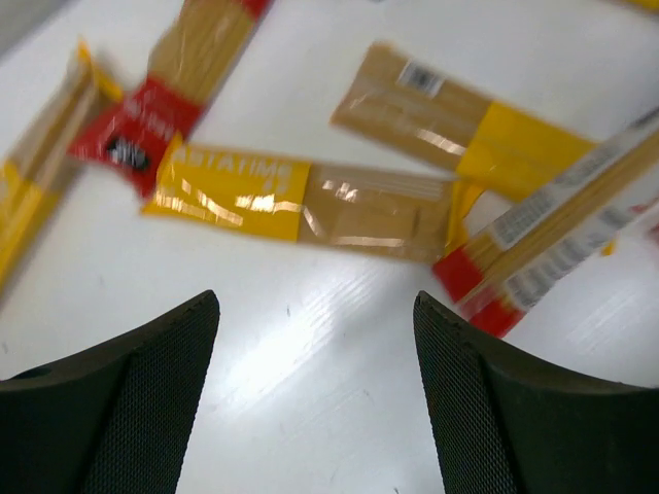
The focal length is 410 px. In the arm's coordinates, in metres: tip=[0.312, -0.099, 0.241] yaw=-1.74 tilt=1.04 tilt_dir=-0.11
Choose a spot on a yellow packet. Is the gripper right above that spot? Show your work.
Yellow packet: pixel (299, 196)
Spot straight below the gripper: (353, 307)
Gap right in the picture ≈ -0.045 m
Gap up in the picture ≈ 0.097 m
Picture right, in the arm's axes = (cos(yaw), sin(yaw)) = (cos(-1.74), sin(-1.74)) = (-0.168, -0.986)
Picture up, in the arm's axes = (-sin(yaw), cos(yaw)) = (0.986, -0.168)
Move = gap right · picture right + gap up · picture up = -0.045 · (-0.168, -0.986) + 0.097 · (0.986, -0.168) = (0.103, 0.028) m
Target = tip + move = (0.312, -0.099) + (0.103, 0.028) = (0.415, -0.071) m
Distance to move = √(0.103² + 0.028²) = 0.107 m
Lined up (within 0.02 m)? 0.107 ≥ 0.02, so no
